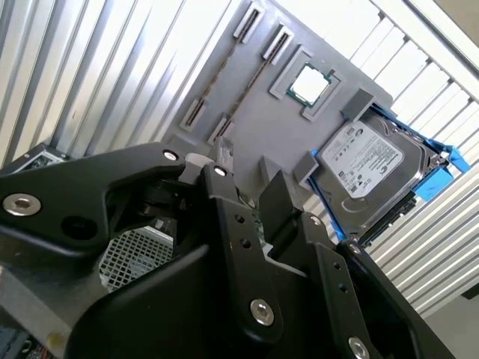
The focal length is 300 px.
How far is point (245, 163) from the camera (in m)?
0.376
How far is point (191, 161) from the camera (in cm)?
11.9
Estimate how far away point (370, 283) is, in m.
0.099
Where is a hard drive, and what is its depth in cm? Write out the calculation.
Location: (373, 162)
Endpoints: (332, 216), (408, 131)
Span in the image = √((408 − 332)² + (216 − 131)²) = 114 px
True span ≈ 10.2 cm
Distance = focal length × true span ÷ span in the image = 300 × 10.2 ÷ 114 = 26.8 cm
